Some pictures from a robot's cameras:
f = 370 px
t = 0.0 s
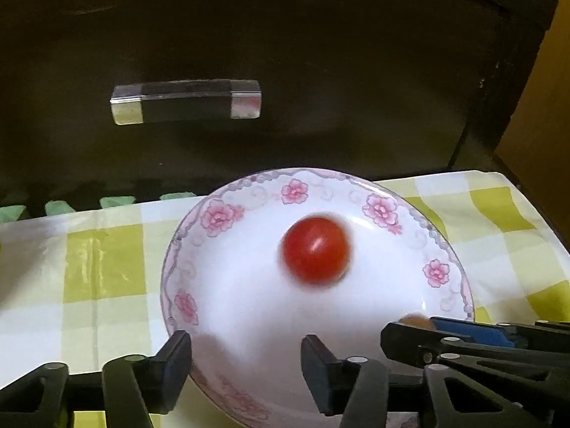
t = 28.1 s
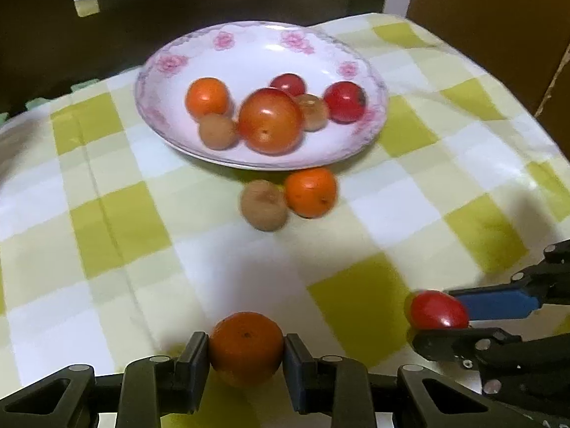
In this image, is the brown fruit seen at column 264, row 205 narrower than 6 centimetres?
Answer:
yes
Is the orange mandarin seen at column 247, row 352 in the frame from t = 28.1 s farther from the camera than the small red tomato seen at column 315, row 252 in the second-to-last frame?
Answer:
no
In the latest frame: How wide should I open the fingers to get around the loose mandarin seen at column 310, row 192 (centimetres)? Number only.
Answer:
3.2
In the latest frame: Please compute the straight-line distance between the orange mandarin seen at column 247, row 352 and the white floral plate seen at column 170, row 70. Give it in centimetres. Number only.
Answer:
23.8
